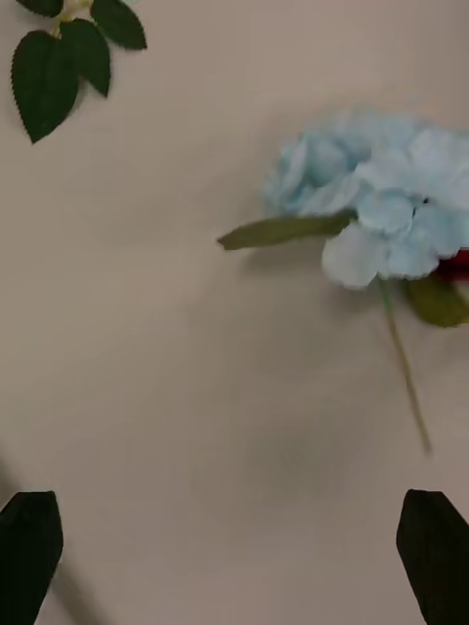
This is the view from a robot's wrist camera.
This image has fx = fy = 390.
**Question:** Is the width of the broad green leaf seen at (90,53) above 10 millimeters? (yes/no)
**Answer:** Yes.

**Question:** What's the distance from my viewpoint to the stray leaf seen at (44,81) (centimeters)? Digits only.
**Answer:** 27.3

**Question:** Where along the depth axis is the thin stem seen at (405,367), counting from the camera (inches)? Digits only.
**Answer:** 13.1

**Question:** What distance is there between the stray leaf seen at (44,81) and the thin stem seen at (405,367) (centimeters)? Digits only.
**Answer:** 36.3

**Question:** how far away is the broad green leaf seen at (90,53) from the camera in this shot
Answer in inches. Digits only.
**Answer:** 11.2

